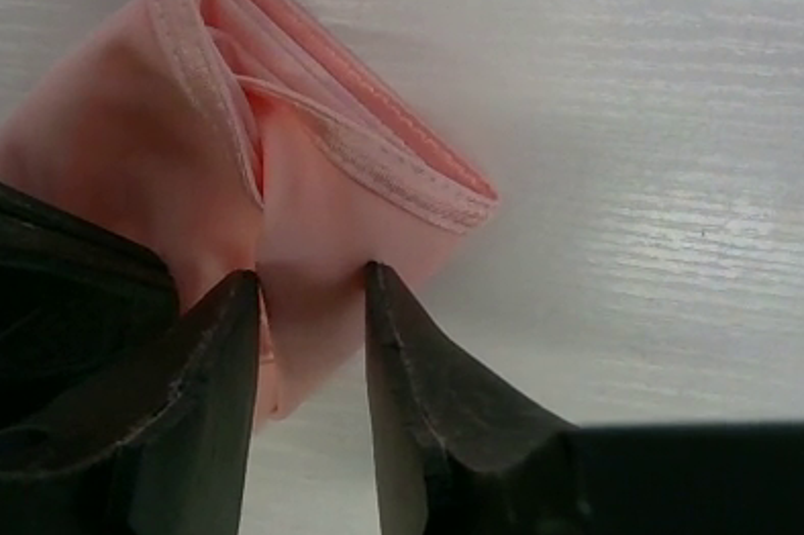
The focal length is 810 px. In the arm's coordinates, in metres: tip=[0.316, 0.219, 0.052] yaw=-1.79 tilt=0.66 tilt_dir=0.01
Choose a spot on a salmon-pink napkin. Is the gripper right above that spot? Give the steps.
Salmon-pink napkin: at (215, 131)
Going straight down, the gripper lands at: (316, 277)
Offset right in the picture ≈ -0.019 m
Offset up in the picture ≈ 0.029 m
Picture right, in the arm's axes = (cos(yaw), sin(yaw)) = (cos(-1.79), sin(-1.79)) = (-0.217, -0.976)
Picture up, in the arm's axes = (-sin(yaw), cos(yaw)) = (0.976, -0.217)
Move = offset right × picture right + offset up × picture up = -0.019 × (-0.217, -0.976) + 0.029 × (0.976, -0.217) = (0.032, 0.012) m
New position = tip + move = (0.316, 0.219) + (0.032, 0.012) = (0.348, 0.231) m
Distance to move = √(0.032² + 0.012²) = 0.034 m
Lined up (within 0.02 m)? 0.034 ≥ 0.02, so no
